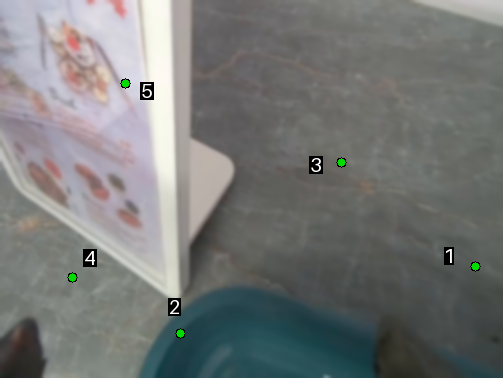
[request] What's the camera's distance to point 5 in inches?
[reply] 5.0
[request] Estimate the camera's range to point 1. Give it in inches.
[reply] 10.5
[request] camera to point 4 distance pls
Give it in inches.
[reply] 10.1
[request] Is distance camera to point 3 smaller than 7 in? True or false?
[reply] false
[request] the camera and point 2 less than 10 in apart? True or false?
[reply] true
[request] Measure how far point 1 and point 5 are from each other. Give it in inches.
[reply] 10.1
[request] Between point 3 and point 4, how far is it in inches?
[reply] 8.8
